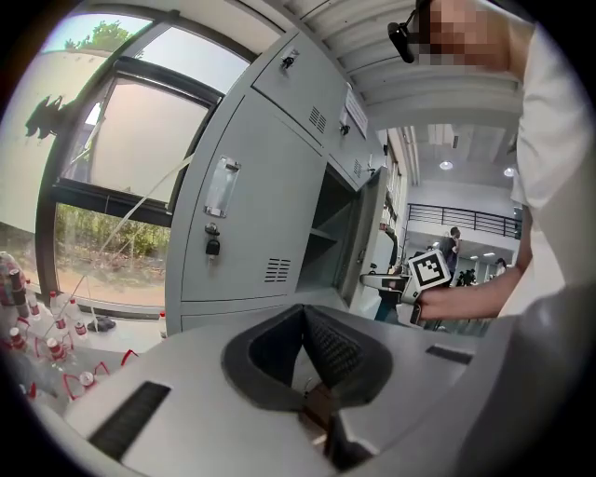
Operator: Is pixel (x=415, y=150) nearer to the point the photo was taken from than pixel (x=268, y=287)? Yes or no?
Robot: No.
Operator: Is pixel (x=407, y=189) or pixel (x=182, y=264) the nearer one?
Robot: Pixel (x=182, y=264).
Operator: Which is closer: pixel (x=206, y=255), pixel (x=414, y=167)?
Robot: Pixel (x=206, y=255).
Operator: what is distance between pixel (x=265, y=283) and pixel (x=206, y=255)
Use millimeters.
Robot: About 155 mm.
Operator: How far from the camera would you say pixel (x=265, y=283) is in millimeters?
Robot: About 326 mm.
